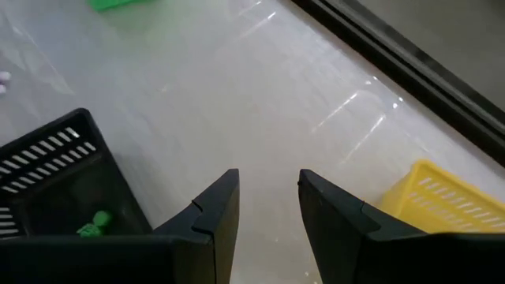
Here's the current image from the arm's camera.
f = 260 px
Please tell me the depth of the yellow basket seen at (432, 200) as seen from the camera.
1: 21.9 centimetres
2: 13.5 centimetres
1
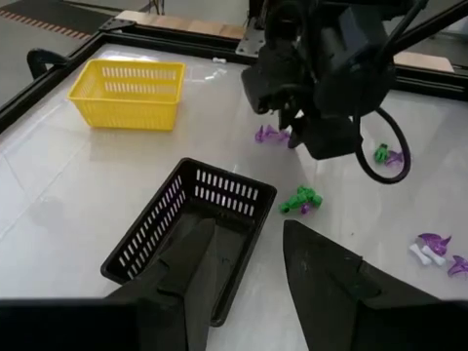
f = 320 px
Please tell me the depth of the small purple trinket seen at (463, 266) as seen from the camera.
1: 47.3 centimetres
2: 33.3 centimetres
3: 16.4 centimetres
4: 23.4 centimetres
2
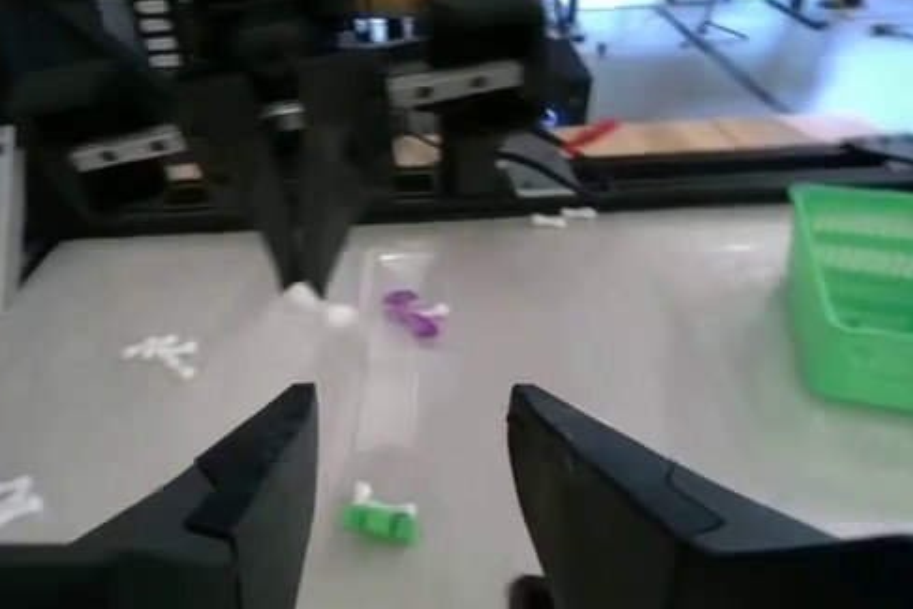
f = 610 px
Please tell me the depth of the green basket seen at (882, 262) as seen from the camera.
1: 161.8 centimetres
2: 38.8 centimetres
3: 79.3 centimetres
2
